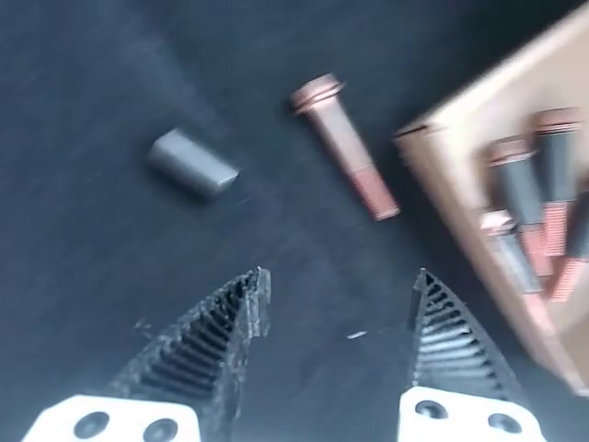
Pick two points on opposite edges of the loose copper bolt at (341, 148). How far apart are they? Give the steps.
Physical size ≈ 7.5 cm
Opposite edges: (310, 81), (374, 218)
Size in pixels = √((374 − 310)² + (218 − 81)²) = 151 px
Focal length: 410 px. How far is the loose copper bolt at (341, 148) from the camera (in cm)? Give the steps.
Distance from the camera = focal length × physical size / size in pixels = 410 × 7.5 / 151 = 20.4 cm
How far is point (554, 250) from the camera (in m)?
0.214
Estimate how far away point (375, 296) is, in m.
0.220
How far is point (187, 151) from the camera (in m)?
0.188
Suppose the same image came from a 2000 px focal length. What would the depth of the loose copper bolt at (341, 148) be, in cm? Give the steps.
Distance from the camera = focal length × physical size / size in pixels = 2000 × 7.5 / 151 = 99.3 cm
